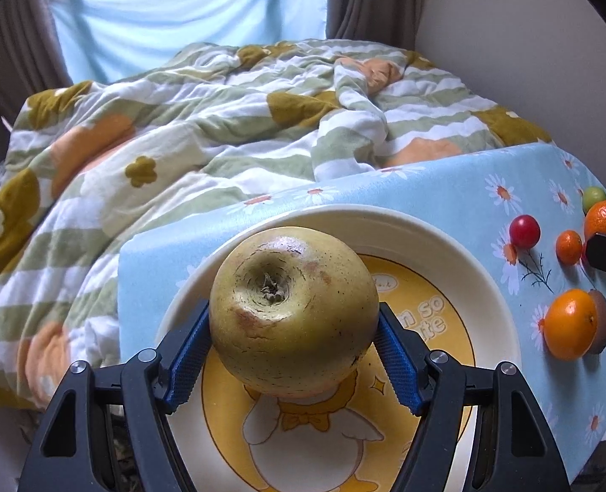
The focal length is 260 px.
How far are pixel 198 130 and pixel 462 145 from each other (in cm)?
56.4

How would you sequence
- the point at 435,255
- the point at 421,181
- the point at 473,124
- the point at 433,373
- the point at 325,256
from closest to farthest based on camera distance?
the point at 433,373 < the point at 325,256 < the point at 435,255 < the point at 421,181 < the point at 473,124

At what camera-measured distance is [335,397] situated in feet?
0.403

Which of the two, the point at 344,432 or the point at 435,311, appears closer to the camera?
the point at 344,432

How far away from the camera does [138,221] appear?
409 millimetres

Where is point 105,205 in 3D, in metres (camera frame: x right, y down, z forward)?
(-0.369, -0.072, 0.382)

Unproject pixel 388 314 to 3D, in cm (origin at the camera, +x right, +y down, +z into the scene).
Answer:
(3.6, 2.9, 10.2)

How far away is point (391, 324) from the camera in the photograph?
9.5 cm

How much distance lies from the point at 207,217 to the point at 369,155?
1.026ft

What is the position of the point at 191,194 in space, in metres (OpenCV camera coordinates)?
(-0.194, -0.089, 0.420)

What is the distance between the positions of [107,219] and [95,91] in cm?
42.5

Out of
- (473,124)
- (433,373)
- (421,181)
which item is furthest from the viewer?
(473,124)

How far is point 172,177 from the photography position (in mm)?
449

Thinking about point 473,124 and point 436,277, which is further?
point 473,124

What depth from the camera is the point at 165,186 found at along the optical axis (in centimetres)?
44.4

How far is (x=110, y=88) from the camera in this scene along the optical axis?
1.406 ft

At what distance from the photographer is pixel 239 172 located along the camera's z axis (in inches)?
17.05

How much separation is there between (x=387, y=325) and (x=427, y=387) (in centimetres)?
3.4

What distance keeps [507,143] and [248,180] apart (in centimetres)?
60.8

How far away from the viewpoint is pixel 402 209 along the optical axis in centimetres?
19.3

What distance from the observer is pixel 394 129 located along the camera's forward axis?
548mm

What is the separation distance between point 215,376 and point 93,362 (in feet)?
1.070

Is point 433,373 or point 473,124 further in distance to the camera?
point 473,124
